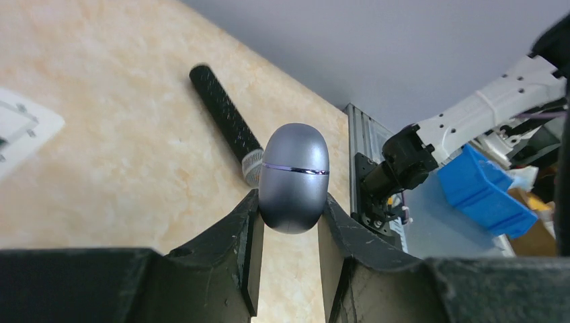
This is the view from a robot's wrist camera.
Input: please estimate depth for the point at <245, 103>
Give it in centimeters. No need to be exact. Tell me briefly.
Output: In camera coordinates, the point at <245, 103> has a depth of 54 centimeters.
Input: please estimate depth for the point at <302, 241>
Give it in centimeters. No need to be exact. Tell me briefly.
Output: In camera coordinates, the point at <302, 241> has a depth of 41 centimeters.
Input: please estimate depth for the point at <99, 74>
Give it in centimeters. No need to be exact. Tell me briefly.
Output: In camera coordinates, the point at <99, 74> has a depth of 39 centimeters.
Input: please estimate depth for the point at <60, 23>
Give it in centimeters. No need to be exact. Tell me briefly.
Output: In camera coordinates, the point at <60, 23> has a depth of 41 centimeters.
Input: please estimate depth for the point at <134, 58>
Give it in centimeters. No need to be exact. Tell me briefly.
Output: In camera coordinates, the point at <134, 58> has a depth of 45 centimeters.
Input: please estimate depth for the point at <175, 81>
Give it in centimeters. No need to be exact. Tell me briefly.
Output: In camera coordinates, the point at <175, 81> has a depth of 47 centimeters.
Input: Check whether the distance from the camera to the point at <463, 175> exceeds 35 centimeters. Reply YES or NO.
Output: YES
Input: I need the actual distance from the point at <60, 23> to the point at <463, 175>, not the on-screen one. Give it in centimeters. No need to be exact. Tell me briefly.
Output: The 3D distance between the point at <60, 23> and the point at <463, 175> comes to 89 centimeters.
